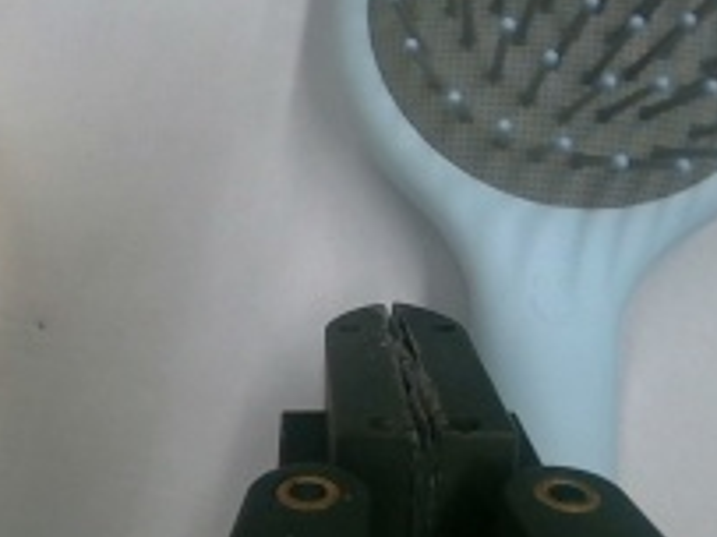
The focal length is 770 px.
From the lens, the surface at (478, 90) is about 101 mm away.
The distance between the lens and the surface at (464, 531) is 76 mm.
Between the surface at (655, 136) and the surface at (167, 143), the object deeper in the scene is the surface at (167, 143).
Given the surface at (446, 464) and the surface at (33, 33), the farther one from the lens is the surface at (33, 33).
The camera depth at the surface at (58, 464) is 121 mm.
